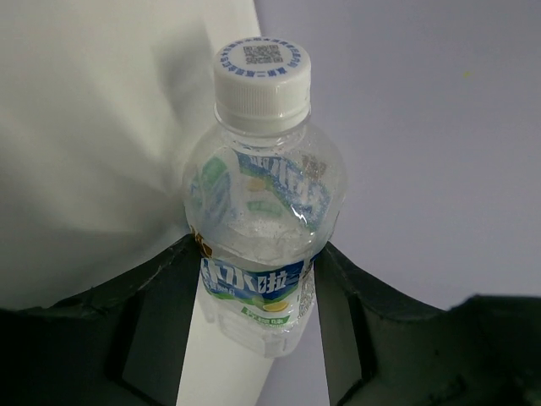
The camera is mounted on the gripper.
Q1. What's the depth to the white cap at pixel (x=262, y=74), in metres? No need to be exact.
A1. About 0.09 metres.

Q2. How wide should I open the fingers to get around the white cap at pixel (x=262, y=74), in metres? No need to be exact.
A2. That'd be about 0.03 metres.

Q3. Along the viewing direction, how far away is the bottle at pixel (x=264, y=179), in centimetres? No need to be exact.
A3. About 11 centimetres.

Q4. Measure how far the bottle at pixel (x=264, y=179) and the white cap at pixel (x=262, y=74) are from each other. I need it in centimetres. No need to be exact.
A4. Close to 3 centimetres.

